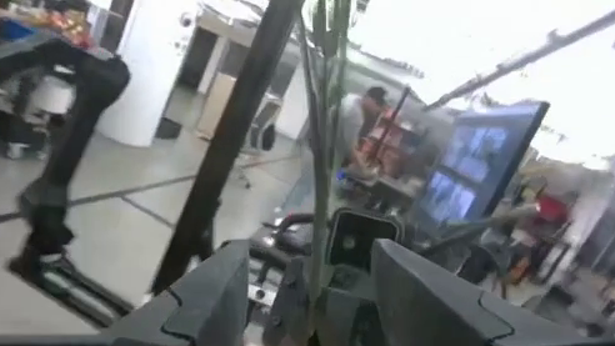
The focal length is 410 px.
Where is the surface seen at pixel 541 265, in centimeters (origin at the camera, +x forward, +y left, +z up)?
(471.9, -260.5, -103.8)

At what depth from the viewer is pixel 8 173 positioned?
265.1 cm

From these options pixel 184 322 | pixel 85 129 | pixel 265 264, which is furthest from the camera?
pixel 85 129

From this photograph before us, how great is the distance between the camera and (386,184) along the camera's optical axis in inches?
135.44

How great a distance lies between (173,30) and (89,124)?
3919 millimetres

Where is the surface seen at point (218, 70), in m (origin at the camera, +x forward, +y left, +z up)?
(5.430, 1.215, 1.382)

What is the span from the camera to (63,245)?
0.672 metres

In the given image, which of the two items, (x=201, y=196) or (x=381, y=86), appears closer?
(x=201, y=196)

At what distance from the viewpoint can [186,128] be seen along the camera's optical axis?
18.335ft

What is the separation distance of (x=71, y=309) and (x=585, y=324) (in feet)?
16.722

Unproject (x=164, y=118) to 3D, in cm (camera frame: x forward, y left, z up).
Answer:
(519.0, 188.0, 72.0)

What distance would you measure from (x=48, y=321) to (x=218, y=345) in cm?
203.9

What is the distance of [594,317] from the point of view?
14.161ft

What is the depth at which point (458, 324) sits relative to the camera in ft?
0.222

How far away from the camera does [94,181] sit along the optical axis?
317.0cm

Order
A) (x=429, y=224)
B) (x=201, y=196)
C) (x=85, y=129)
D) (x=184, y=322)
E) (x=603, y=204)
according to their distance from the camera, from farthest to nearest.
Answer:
(x=603, y=204) > (x=429, y=224) > (x=85, y=129) > (x=201, y=196) > (x=184, y=322)

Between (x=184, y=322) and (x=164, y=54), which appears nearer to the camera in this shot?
(x=184, y=322)

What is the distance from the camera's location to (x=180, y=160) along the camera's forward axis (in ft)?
15.835

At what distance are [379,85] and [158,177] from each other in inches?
94.47

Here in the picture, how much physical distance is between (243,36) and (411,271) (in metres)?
5.647

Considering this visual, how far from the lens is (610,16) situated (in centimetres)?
245.9

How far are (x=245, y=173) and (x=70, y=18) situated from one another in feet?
8.648

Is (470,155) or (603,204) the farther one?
(603,204)
